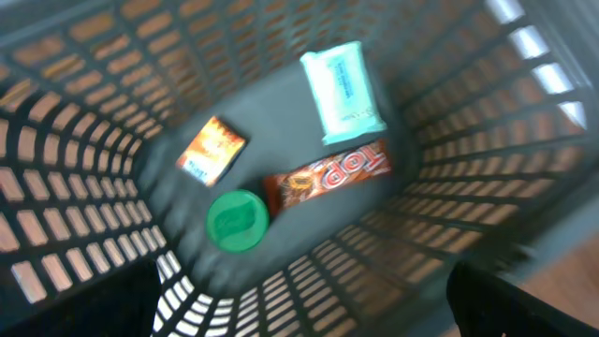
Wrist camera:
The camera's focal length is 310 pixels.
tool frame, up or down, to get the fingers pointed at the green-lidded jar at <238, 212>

down

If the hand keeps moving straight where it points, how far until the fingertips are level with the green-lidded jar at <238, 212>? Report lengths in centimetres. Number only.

19.6

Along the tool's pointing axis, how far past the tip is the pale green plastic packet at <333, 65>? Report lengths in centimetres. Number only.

36.3

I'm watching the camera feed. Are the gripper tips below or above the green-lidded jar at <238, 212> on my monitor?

below

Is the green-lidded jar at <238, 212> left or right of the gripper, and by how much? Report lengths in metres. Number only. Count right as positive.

-0.067

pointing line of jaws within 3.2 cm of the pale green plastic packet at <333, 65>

no

